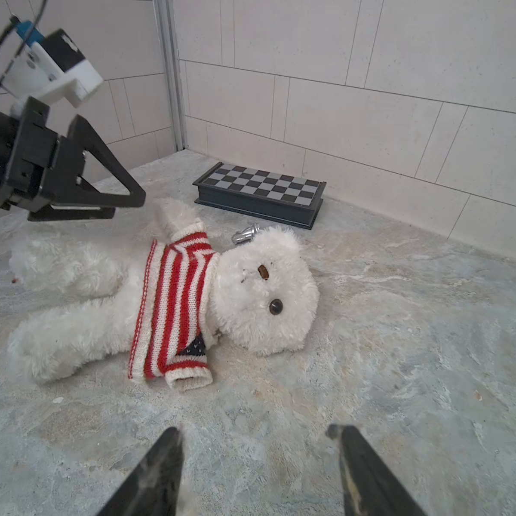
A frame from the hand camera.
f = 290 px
- Would taping a card over the right half of the image leave the red-and-white striped sweater at (168, 346) mostly uncovered? Return JSON.
- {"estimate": "yes"}
- If the gripper closed right now aiming at the teddy bear, on which side of the teddy bear, from the camera's view, would the gripper close, right or left? Return JSON.
- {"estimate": "right"}
- Does a leftward nudge carry the teddy bear toward the centre or away from the centre of the image? Return JSON.
- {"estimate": "away from the centre"}
- Before grasping, the arm should get the red-and-white striped sweater at (168, 346) into the image centre. Should the camera yaw left or right? Return JSON.
- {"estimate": "left"}
